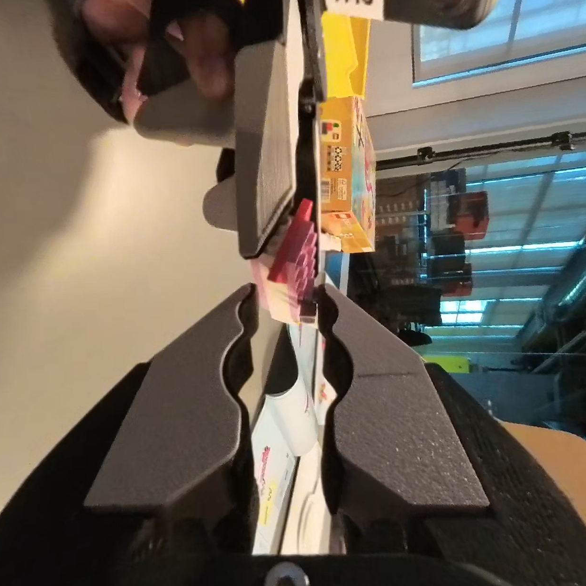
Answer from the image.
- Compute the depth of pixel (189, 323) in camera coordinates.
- 10.5 in from the camera.
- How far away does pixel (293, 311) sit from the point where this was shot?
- About 5.4 in from the camera.
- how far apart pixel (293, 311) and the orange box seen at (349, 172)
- Approximately 16.5 in.
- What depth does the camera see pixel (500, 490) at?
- About 2.5 in from the camera.
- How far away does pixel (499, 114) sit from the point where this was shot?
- Pixel (499, 114) sits about 129.0 in away.
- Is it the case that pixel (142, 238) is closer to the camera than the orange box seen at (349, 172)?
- yes
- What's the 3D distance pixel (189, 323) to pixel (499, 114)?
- ~148.6 in
